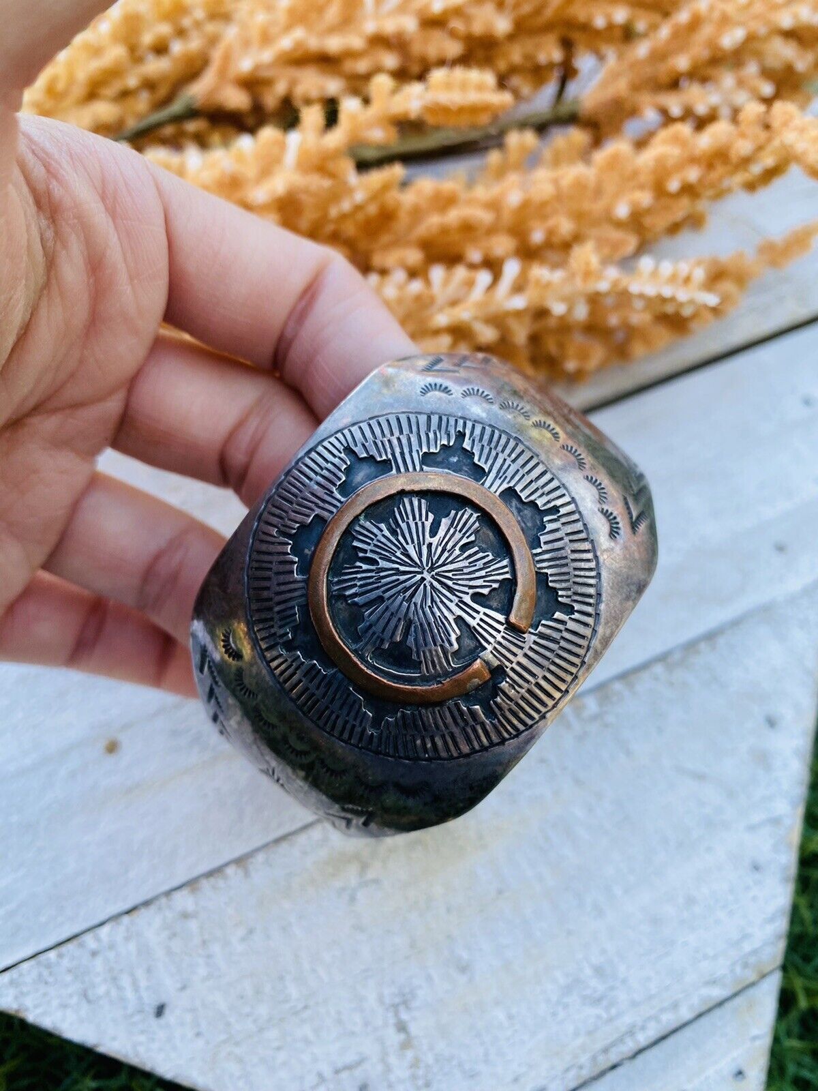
The copper circle seen at (330, 549) to the sterling silver cuff bracelet seen at (421, 592), how far, in centimetres? Answer in JSON.

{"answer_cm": 1.4}

What is the true 3D distance from the spot at pixel (645, 753) to the spot at pixel (93, 512), in centimetres? Answer in JSON.

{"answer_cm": 10.4}

Distance from camera to the spot at pixel (502, 615): does it exceed 8 centimetres? Answer in JSON.

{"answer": true}

At what distance from the camera does the sterling silver cuff bracelet seen at (421, 592) appear, in centimetres? Answer in JSON.

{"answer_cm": 20.4}

What's the depth of the copper circle seen at (330, 549) in this frame, in centimetres? Answer in JSON.

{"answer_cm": 20.7}

Work out how far the spot at pixel (93, 512) is from the camera's viewpoint. (Unit: centimetres) Answer in JSON.

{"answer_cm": 25.0}

